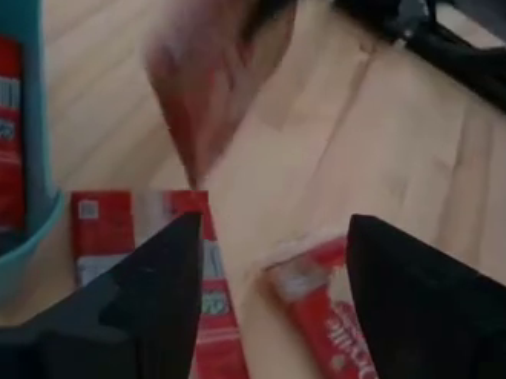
**Which sideways direction is toward the red popcorn bag near column 115, row 217 for the gripper, left or right?**
left

**If the camera-carrying gripper advances 0.11 m, do the fingertips travel past the point even with the red popcorn bag near column 115, row 217?**
no

